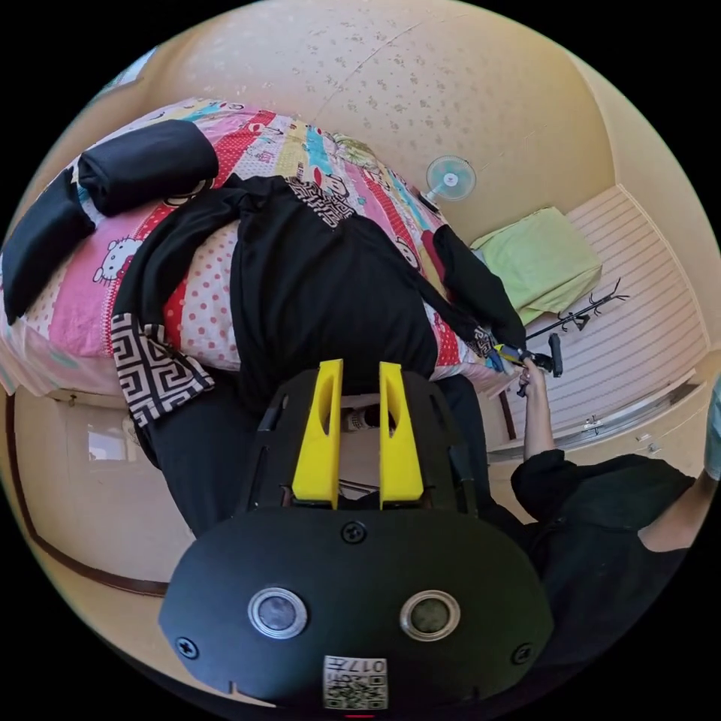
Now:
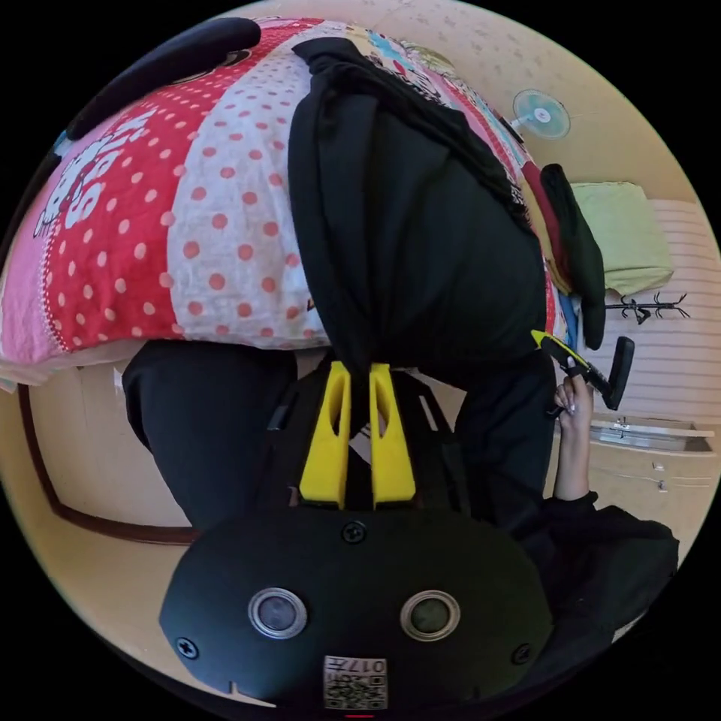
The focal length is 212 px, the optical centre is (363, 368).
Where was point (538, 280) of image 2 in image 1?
[414, 318]
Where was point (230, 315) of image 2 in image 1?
[205, 346]
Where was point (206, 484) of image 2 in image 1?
[180, 427]
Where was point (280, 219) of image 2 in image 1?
[227, 306]
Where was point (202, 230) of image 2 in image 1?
[196, 309]
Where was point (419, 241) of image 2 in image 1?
[293, 309]
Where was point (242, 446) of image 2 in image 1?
[203, 409]
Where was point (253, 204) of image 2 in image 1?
[216, 299]
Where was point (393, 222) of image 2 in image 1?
[277, 302]
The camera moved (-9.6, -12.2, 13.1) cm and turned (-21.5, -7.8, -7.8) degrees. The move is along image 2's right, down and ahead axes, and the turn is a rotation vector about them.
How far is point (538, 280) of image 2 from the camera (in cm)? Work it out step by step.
Match in image 1: (414, 318)
Lens distortion: too large to triangulate
Estimated depth ~ 28.7 cm
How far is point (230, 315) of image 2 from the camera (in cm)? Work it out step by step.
Match in image 1: (205, 346)
Lens distortion: too large to triangulate
Estimated depth ~ 11.9 cm
